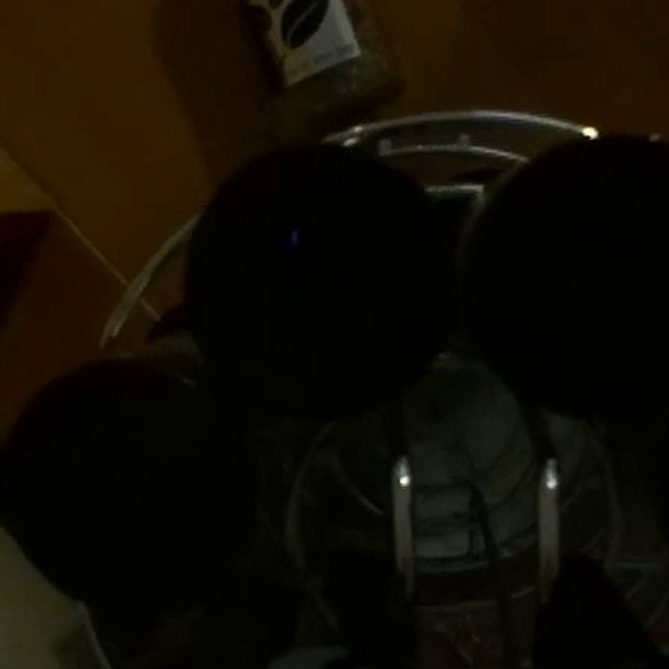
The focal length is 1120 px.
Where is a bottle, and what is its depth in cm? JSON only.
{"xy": [309, 11], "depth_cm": 35.5}
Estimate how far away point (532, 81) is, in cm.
38.9
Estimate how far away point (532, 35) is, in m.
0.386
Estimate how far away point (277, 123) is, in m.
0.403
